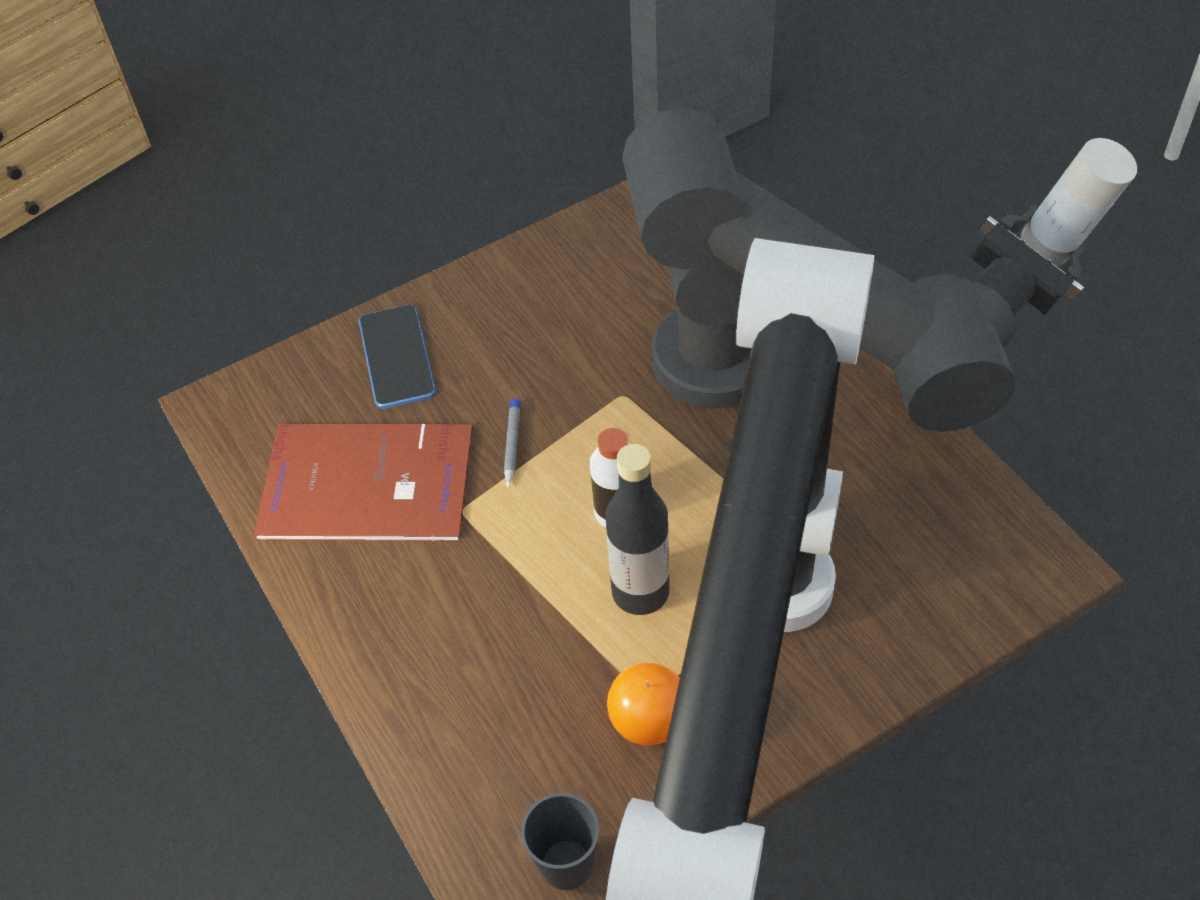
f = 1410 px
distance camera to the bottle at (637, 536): 4.3 ft
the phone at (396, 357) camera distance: 5.4 ft
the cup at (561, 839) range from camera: 4.2 ft
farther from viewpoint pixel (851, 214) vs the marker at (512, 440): Pixel (851, 214)
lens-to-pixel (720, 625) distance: 3.1 ft
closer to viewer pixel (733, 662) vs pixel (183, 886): Pixel (733, 662)
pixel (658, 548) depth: 4.4 ft
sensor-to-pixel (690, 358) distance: 5.2 ft
